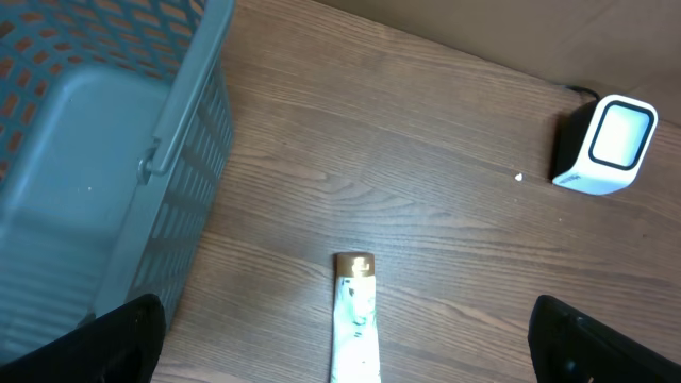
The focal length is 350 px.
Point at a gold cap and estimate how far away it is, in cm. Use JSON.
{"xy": [353, 264], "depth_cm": 43.0}
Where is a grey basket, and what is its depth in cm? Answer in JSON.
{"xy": [117, 117], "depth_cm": 45.8}
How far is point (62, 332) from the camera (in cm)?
41.0
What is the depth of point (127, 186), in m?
0.446
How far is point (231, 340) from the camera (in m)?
0.433
